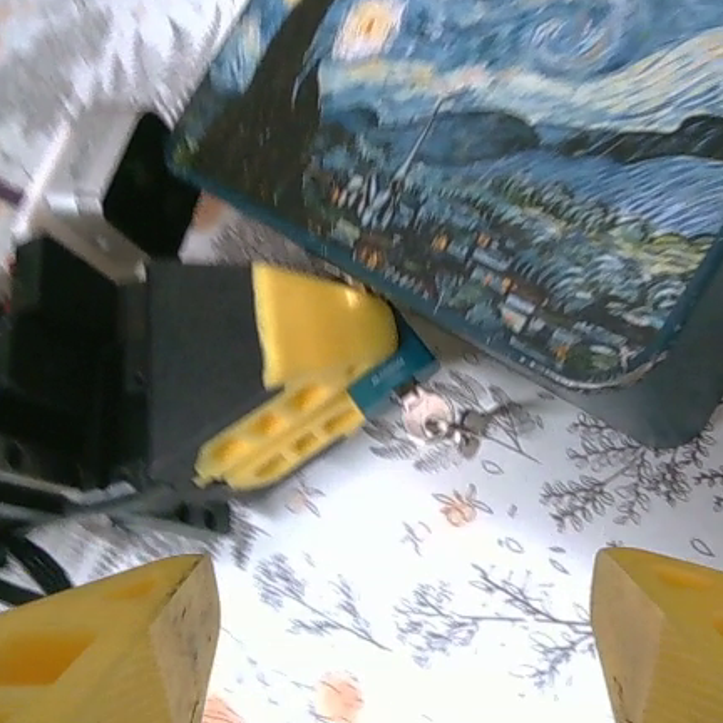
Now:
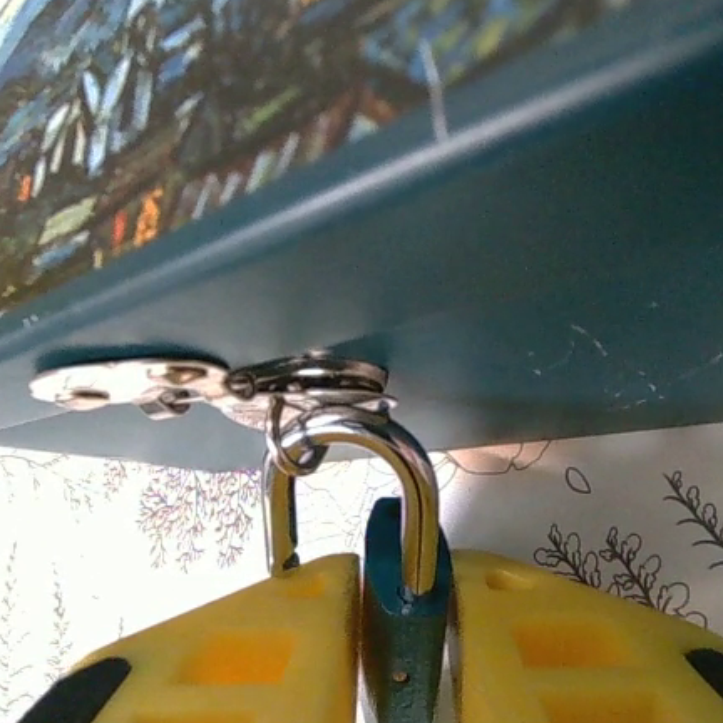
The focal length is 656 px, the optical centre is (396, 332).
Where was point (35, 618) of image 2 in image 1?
hidden
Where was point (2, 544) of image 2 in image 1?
hidden
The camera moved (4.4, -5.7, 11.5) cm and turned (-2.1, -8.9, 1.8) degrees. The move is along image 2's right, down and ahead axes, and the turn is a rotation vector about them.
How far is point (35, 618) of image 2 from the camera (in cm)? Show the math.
Match in image 1: hidden, so can't triangulate
Estimated depth ≈ 18.4 cm
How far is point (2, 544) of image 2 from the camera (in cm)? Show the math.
Match in image 1: hidden, so can't triangulate
Estimated depth ≈ 21.2 cm
